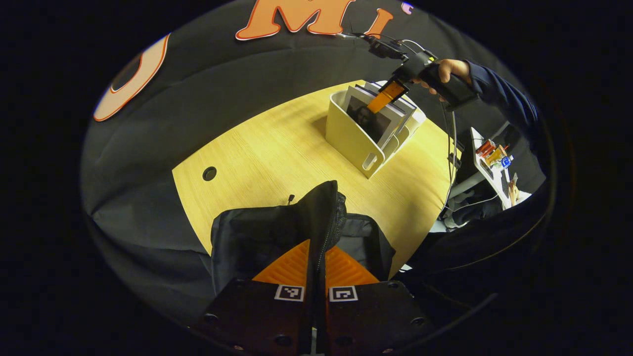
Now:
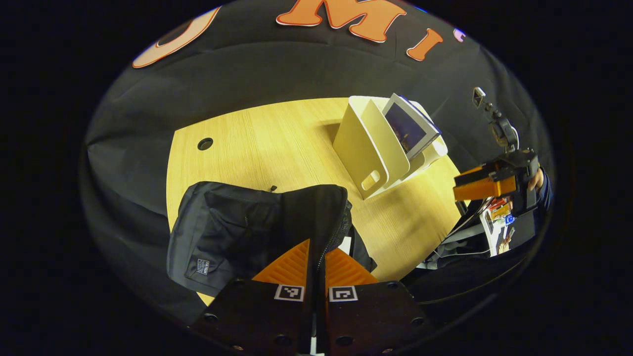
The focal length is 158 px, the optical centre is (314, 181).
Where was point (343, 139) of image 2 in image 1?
[333, 130]
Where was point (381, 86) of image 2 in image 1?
[349, 72]
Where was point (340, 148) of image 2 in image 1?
[334, 139]
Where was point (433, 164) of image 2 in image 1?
[417, 131]
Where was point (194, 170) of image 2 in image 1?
[211, 201]
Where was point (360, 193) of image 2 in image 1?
[363, 174]
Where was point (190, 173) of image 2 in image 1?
[208, 205]
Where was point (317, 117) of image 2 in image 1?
[302, 117]
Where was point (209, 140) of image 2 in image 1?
[212, 169]
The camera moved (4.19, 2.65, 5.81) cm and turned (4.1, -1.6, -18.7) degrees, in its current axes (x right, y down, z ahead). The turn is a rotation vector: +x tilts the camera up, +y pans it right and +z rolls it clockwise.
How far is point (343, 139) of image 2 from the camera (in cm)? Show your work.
Match in image 1: (333, 130)
Lens distortion: too large to triangulate
Depth ≈ 43.5 cm
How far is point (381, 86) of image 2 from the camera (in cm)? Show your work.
Match in image 1: (349, 72)
Lens distortion: too large to triangulate
Depth ≈ 59.6 cm
